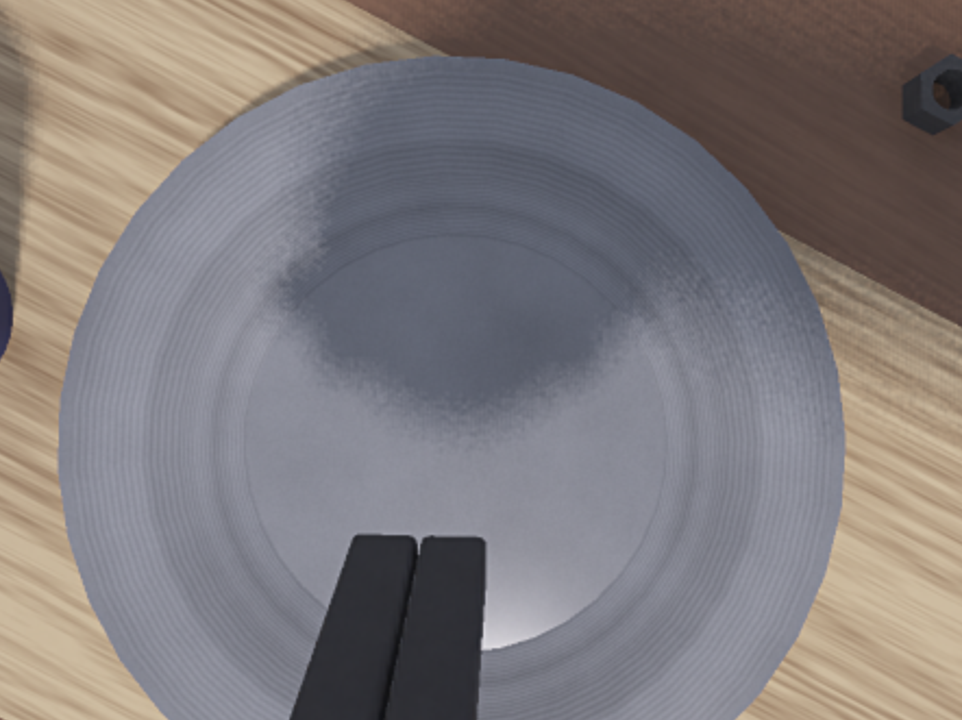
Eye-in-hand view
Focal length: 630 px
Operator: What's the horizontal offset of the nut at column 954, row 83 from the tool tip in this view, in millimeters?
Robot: right 135 mm
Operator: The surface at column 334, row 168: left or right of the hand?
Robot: left
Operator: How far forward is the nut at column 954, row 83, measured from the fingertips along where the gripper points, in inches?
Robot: 3.5 in
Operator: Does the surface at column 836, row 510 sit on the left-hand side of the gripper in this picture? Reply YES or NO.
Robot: NO
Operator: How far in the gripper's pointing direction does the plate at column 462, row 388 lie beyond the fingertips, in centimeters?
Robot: 5.5 cm
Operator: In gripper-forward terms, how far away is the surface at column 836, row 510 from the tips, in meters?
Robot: 0.032 m
